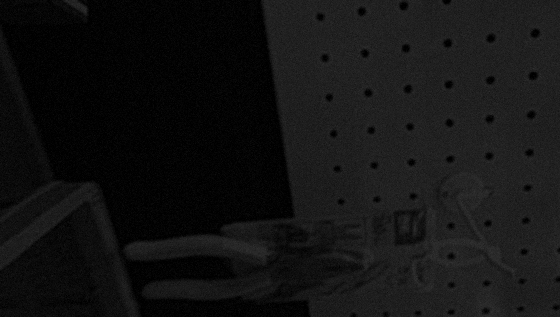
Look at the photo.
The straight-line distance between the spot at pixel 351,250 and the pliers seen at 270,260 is 2.1 in.
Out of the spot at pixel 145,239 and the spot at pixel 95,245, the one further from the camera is the spot at pixel 145,239.
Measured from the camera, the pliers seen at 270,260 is 11.5 in away.
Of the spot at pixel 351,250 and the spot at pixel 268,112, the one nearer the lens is the spot at pixel 351,250.
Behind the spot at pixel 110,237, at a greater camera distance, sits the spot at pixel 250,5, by 2.6 in.
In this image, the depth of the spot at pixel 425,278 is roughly 11.7 in.
